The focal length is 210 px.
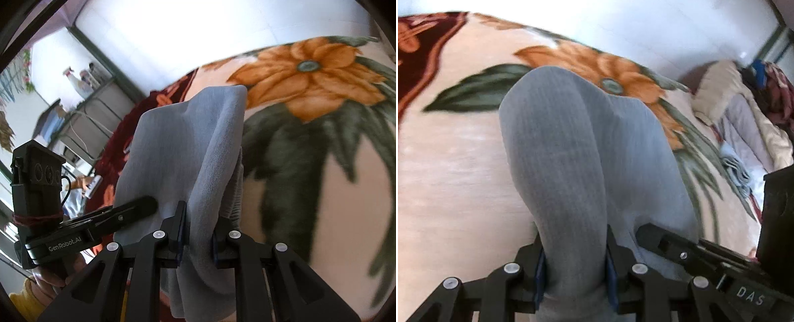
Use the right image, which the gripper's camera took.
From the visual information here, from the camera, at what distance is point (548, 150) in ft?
0.32

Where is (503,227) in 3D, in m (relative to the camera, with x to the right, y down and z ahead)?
(-0.087, 0.063, 0.171)

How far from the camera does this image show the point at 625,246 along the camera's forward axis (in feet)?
0.39

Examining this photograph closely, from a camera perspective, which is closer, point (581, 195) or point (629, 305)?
point (629, 305)

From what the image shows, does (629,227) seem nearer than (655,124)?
Yes

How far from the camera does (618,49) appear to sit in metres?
0.78

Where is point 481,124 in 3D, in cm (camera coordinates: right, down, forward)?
(-15.0, -5.1, 23.8)

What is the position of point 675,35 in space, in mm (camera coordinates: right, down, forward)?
(383, -579, 763)

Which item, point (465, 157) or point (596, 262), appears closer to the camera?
point (596, 262)

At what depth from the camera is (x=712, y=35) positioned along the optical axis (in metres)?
0.77

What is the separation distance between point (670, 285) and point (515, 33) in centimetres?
59.8

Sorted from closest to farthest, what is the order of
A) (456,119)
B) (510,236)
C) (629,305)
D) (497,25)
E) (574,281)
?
(629,305)
(574,281)
(510,236)
(456,119)
(497,25)

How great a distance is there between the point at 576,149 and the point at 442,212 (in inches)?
5.84

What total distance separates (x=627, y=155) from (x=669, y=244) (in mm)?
76

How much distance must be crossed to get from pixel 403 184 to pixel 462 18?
1.754 feet

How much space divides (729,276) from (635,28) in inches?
34.60

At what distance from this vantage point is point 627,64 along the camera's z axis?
64.0cm

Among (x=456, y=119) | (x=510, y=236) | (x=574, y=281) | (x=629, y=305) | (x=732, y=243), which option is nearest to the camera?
(x=629, y=305)

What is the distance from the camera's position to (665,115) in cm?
59.3

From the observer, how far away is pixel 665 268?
125 mm

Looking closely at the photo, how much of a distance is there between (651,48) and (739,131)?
53.2 cm

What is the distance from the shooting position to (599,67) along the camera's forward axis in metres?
0.55

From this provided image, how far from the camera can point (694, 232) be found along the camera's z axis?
16.6 centimetres
